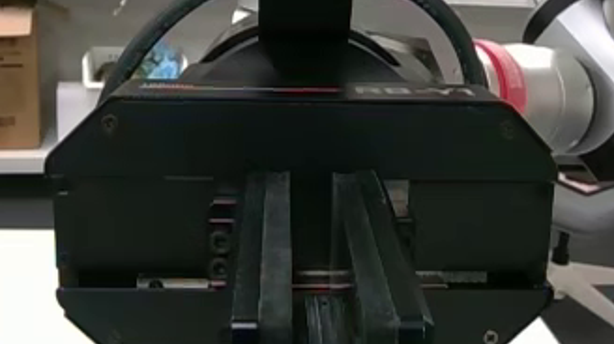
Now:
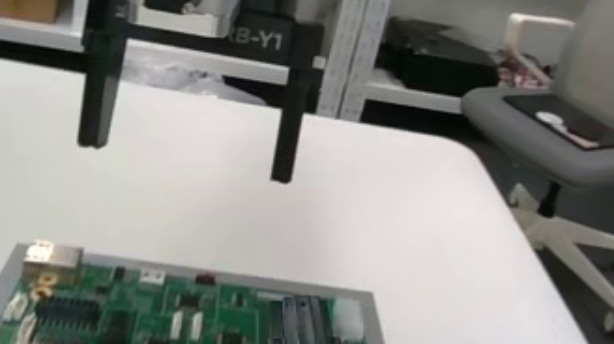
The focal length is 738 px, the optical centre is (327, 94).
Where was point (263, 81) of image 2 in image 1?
hidden
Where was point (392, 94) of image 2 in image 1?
hidden
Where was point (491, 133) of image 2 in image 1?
hidden
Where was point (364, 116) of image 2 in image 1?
hidden
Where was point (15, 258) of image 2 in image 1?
out of view
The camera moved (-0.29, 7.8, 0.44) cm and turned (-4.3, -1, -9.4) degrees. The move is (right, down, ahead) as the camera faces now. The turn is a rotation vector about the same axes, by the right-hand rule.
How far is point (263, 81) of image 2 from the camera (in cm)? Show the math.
Match in image 1: hidden, so can't triangulate
Depth ≈ 264.4 cm
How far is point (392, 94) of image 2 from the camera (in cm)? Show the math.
Match in image 1: hidden, so can't triangulate
Depth ≈ 270.7 cm
